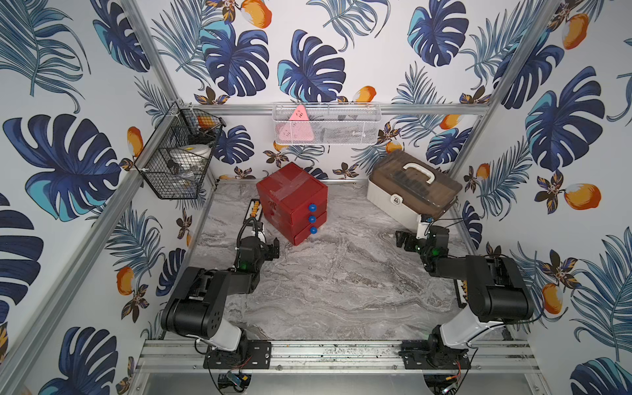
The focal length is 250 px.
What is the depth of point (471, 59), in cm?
83.1
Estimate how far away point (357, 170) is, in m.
1.229
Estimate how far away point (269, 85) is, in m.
0.896
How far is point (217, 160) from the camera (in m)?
1.176
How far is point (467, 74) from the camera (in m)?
0.866
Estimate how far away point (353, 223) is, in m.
1.083
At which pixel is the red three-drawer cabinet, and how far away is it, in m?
(295, 203), 0.870 m
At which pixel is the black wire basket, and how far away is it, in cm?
(175, 162), 83.5 cm
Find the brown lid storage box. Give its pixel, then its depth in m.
(398, 182), 0.952 m
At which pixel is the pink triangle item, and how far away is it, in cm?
(295, 129), 89.5 cm
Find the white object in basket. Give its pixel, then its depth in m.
(194, 156), 0.815 m
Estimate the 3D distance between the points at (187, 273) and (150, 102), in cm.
64.4
